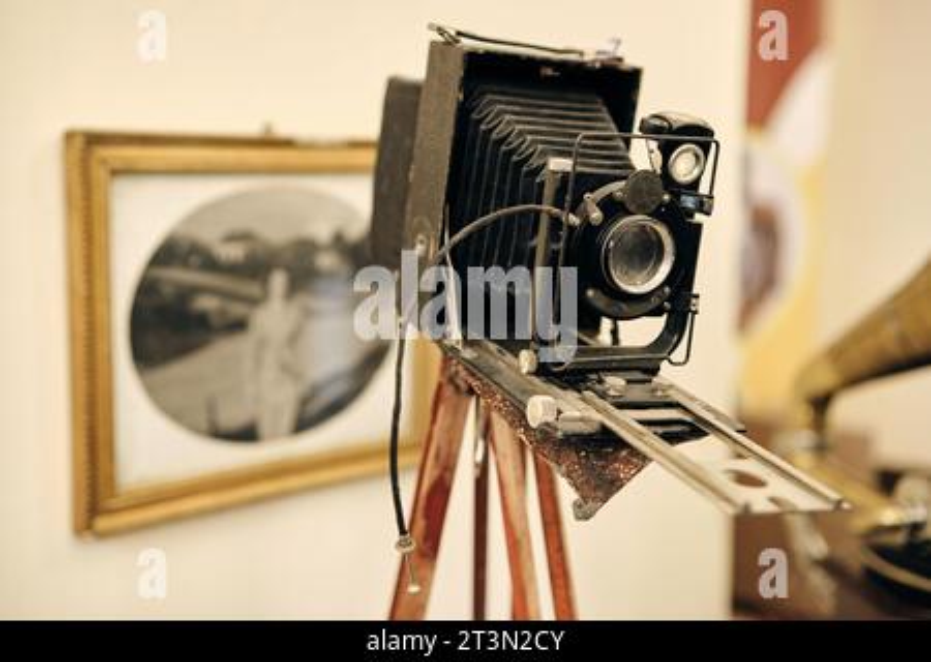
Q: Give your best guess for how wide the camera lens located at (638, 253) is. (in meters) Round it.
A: 0.04
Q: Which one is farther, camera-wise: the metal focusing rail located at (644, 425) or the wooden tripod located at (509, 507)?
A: wooden tripod
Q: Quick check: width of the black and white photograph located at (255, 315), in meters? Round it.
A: 0.18
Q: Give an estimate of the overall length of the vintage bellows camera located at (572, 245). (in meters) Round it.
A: 0.28
